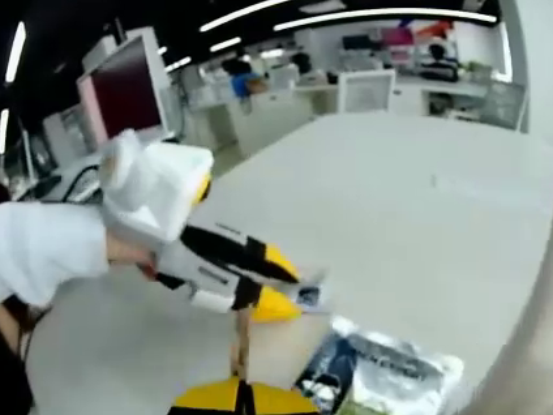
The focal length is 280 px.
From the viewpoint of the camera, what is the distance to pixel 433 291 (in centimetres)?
22.9

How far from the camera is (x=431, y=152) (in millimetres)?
549

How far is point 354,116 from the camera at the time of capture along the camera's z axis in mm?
968

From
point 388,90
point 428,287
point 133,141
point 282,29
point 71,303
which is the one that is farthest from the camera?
point 282,29

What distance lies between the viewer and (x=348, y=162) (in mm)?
560

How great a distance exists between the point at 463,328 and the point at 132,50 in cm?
69.6

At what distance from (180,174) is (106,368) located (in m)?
0.219

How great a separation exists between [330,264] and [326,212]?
0.381 feet

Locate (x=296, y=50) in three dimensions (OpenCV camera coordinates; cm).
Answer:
(37.8, -251.1, 389.1)

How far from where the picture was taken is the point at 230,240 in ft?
0.811

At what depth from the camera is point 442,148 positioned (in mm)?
568

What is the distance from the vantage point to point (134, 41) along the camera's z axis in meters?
0.451

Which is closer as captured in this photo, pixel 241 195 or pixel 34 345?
pixel 34 345

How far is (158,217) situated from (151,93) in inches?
17.57

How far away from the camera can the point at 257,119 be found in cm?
274.7

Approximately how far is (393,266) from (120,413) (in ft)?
1.000

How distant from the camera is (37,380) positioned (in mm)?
190

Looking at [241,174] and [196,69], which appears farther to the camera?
[196,69]

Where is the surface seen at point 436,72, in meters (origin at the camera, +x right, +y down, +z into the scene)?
(1.866, -1.635, 2.559)

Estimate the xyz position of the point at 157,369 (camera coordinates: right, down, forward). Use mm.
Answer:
(-109, 148, 205)

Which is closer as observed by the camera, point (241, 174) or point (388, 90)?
point (241, 174)

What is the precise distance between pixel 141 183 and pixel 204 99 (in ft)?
10.977

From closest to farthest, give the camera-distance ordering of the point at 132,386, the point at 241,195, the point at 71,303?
1. the point at 132,386
2. the point at 71,303
3. the point at 241,195
